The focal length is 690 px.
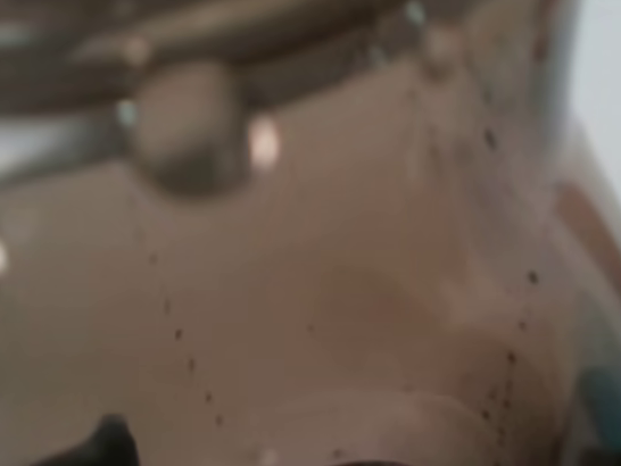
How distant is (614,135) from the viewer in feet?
0.986

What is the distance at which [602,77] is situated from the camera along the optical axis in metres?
0.328

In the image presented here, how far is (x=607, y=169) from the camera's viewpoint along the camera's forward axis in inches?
11.33

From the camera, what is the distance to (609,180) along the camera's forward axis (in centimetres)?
28.4

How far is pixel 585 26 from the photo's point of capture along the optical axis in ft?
1.162

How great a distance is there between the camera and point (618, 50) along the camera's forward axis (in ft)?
1.117
